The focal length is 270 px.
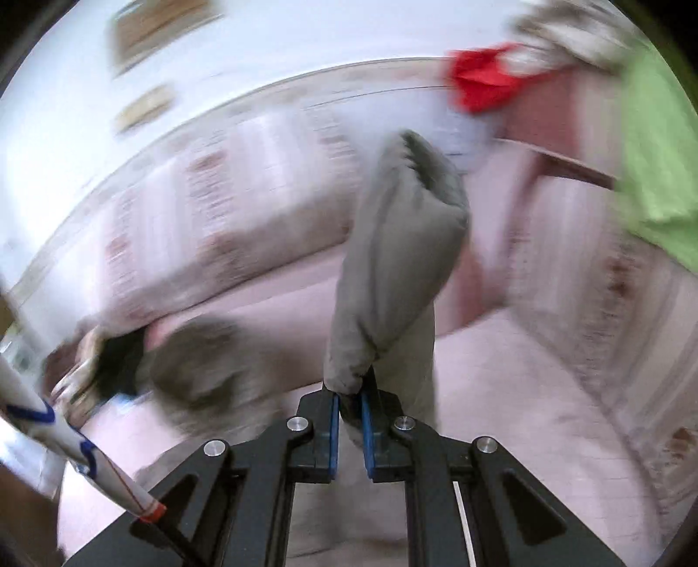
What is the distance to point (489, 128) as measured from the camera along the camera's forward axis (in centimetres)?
50.4

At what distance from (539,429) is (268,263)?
0.576 m

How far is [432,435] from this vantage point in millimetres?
72

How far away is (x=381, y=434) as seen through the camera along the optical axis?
76 millimetres

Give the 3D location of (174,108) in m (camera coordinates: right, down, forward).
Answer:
(-0.413, -0.464, 0.422)

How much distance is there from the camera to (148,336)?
0.541 metres

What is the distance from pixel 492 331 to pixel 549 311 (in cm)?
14.4

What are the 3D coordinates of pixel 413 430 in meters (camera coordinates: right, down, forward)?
(0.021, 0.040, 0.074)

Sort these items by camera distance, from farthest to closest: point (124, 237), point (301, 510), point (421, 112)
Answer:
1. point (421, 112)
2. point (124, 237)
3. point (301, 510)

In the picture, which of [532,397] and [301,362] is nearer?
[532,397]

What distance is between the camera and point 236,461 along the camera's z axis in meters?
0.061

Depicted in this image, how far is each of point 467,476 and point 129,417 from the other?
821 millimetres

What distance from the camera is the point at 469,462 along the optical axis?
0.200 feet

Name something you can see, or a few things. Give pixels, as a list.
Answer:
- sleeve cuff (392, 269)
- red cloth (480, 80)

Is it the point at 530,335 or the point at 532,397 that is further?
the point at 530,335

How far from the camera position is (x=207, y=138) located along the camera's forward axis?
0.465 meters

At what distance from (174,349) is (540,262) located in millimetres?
684

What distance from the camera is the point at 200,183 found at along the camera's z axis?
44.0 cm
